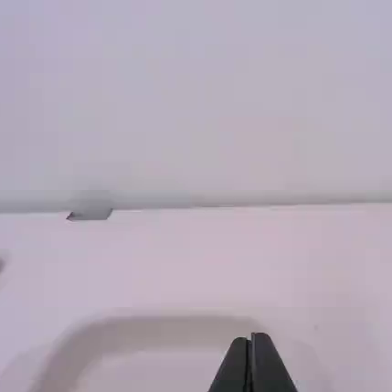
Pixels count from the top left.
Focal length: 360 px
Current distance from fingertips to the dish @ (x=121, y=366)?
0.268 meters

